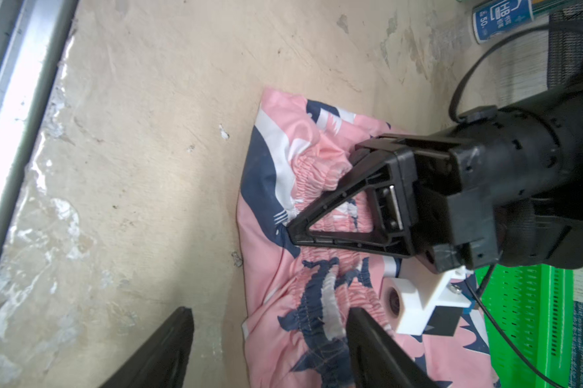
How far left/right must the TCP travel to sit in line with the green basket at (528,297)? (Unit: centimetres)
Seen from the wrist camera, the green basket at (528,297) is offset from the fingertips by 33.7cm right.
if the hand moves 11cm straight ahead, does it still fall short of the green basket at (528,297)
Yes
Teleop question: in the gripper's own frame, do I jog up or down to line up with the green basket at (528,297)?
For pointing at the green basket at (528,297), the required vertical shift in the tool frame is down.
